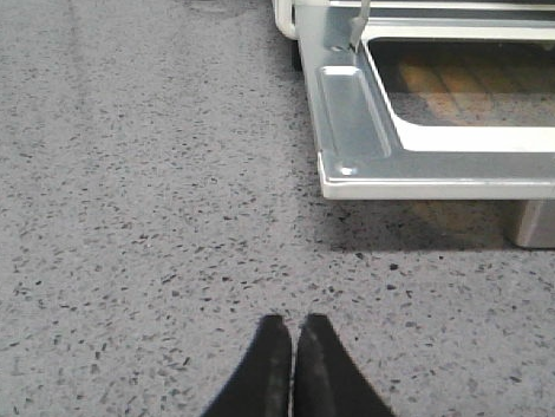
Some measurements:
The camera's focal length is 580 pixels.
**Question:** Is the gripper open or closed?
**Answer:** Closed, or very nearly so

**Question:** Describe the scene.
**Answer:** A grey speckled stone-like surface fills most of the view. At the upper right is a silver appliance that looks like a toaster oven, with its windowed door lowered. Dark gripper fingers show at the bottom edge.

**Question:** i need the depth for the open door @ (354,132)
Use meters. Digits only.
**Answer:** 0.207

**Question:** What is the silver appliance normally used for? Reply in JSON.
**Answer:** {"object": "silver appliance that looks like a toaster oven", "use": "heating, toasting or baking food"}

